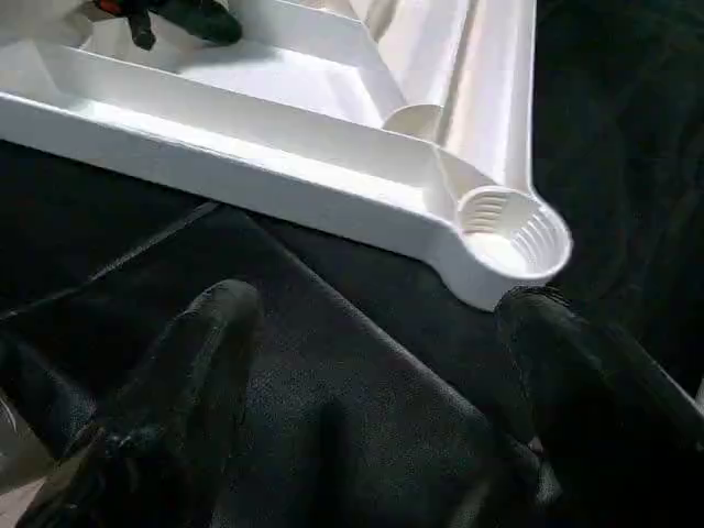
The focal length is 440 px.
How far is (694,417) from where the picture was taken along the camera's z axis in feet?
0.192

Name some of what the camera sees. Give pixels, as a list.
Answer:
- round corner socket (512, 235)

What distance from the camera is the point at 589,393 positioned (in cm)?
7.1

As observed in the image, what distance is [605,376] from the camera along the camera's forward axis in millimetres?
68

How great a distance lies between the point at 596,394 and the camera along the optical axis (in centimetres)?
7.0

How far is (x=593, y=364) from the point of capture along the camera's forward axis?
70 mm

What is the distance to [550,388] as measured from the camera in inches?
3.24

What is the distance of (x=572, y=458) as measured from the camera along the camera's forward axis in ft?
0.257

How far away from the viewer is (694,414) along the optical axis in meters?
0.059
